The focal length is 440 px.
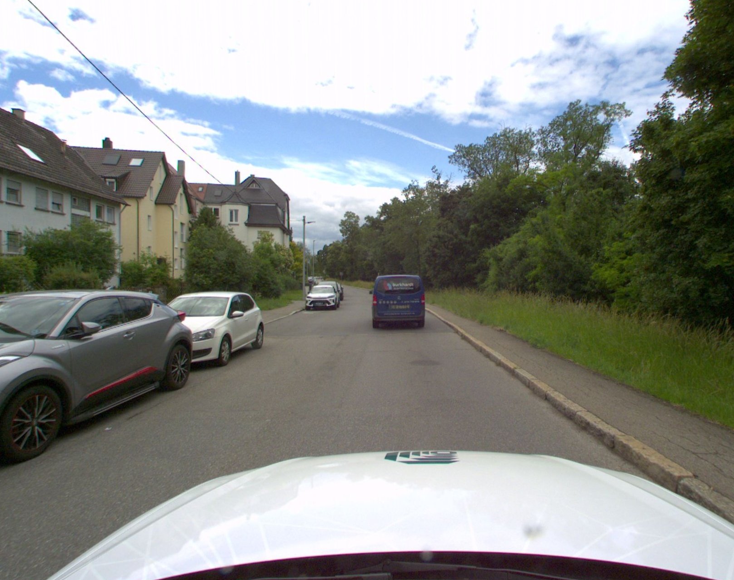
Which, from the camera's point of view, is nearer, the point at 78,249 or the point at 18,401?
the point at 18,401

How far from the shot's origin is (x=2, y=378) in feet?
13.7

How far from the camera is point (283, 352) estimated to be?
10.3m

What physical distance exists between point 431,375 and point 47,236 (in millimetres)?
26125

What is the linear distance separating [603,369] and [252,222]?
190ft

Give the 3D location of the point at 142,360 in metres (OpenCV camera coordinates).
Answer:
(-2.87, 0.91, 6.12)

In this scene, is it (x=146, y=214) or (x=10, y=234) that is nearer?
(x=10, y=234)

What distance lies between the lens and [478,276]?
3689cm

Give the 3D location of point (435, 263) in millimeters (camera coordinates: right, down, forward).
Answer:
(6688, -2426, 41073)

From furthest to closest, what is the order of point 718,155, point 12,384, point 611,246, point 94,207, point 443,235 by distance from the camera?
point 443,235
point 94,207
point 611,246
point 718,155
point 12,384

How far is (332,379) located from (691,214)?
737 centimetres

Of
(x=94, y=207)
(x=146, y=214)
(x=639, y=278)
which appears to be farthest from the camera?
(x=146, y=214)

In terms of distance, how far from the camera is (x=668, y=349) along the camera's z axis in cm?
723

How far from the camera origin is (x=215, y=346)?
8.73 metres

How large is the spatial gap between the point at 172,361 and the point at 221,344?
202 cm

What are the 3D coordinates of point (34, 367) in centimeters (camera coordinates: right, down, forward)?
(-305, 71, 448)

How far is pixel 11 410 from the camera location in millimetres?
4247

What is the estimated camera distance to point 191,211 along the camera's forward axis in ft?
176

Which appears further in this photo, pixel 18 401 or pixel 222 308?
pixel 222 308

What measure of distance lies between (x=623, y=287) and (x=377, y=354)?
9.41 meters

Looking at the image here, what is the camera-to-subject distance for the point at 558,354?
29.5 feet

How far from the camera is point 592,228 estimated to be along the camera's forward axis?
1826 centimetres

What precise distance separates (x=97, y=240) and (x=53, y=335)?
25.4 m
